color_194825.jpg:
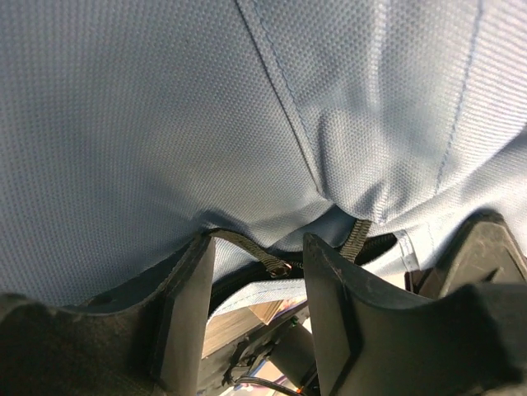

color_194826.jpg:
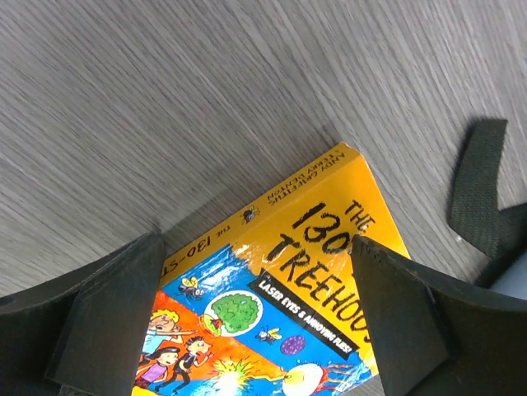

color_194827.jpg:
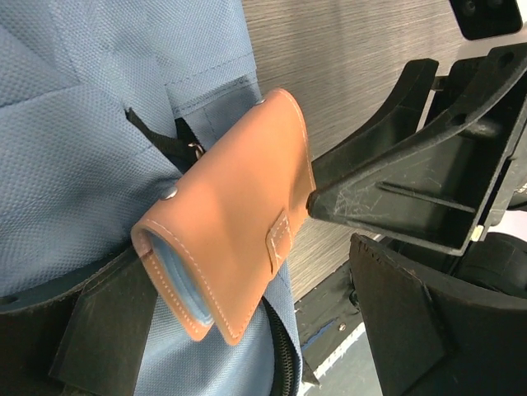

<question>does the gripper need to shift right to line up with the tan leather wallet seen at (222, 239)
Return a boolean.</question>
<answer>false</answer>
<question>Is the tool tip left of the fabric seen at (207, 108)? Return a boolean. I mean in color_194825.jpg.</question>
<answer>false</answer>
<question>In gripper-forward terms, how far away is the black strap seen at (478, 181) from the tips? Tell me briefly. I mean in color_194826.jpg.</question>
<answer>Roughly 3 centimeters ahead of the tips.</answer>
